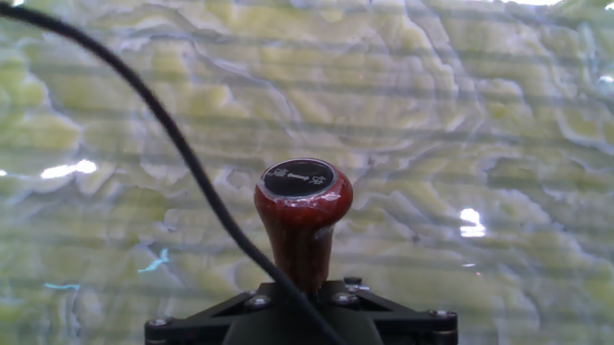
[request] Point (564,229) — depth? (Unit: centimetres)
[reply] 40.1 cm
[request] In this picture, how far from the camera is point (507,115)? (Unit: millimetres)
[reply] 411 mm
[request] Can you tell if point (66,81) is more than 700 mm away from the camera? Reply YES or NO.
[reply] NO
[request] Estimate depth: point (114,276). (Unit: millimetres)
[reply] 393 mm
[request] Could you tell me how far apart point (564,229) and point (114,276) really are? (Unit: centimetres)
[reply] 41.2 cm
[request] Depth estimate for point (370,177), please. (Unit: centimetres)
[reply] 40.4 cm
